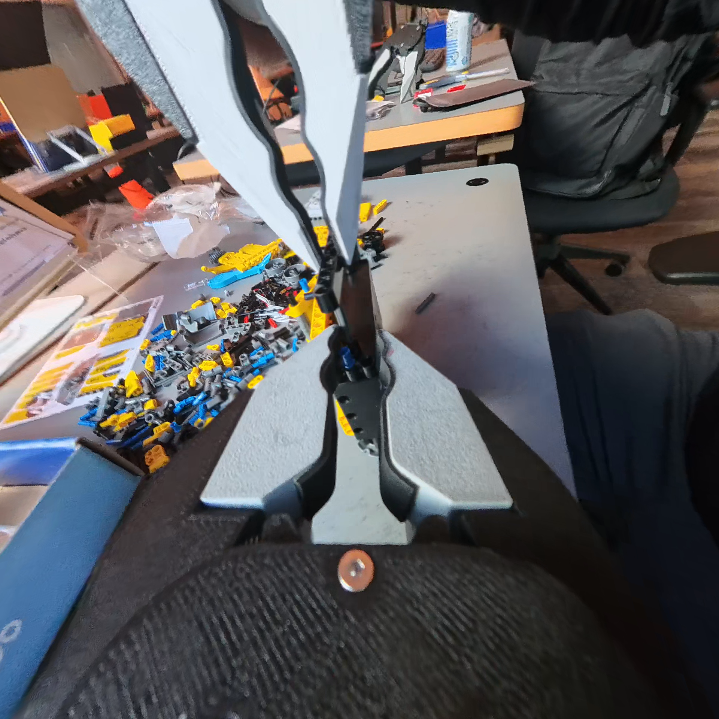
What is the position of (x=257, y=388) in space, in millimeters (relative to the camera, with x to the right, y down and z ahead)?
(-32, 9, 95)

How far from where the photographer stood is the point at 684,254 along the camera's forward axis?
34.7 cm

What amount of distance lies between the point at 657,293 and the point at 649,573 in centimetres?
137.6

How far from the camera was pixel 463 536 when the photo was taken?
0.199ft

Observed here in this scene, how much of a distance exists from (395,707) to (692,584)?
0.300 meters

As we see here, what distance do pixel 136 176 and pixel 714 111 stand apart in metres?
4.050

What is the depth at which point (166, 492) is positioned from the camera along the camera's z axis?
0.065 meters

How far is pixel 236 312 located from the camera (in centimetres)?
35.9

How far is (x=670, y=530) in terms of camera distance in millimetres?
233

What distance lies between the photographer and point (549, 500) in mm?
64

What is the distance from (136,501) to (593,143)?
3.625ft

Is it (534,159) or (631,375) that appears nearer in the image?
(631,375)

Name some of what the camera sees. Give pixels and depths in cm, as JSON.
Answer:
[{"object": "black office chair", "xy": [599, 208], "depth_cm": 81.9}]

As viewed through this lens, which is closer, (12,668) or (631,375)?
(12,668)

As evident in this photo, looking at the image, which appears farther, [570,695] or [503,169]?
[503,169]

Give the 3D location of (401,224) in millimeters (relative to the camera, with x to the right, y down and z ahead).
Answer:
(63, -202, 452)

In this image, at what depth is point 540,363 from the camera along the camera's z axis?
23.5 cm

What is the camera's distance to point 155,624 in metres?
0.044
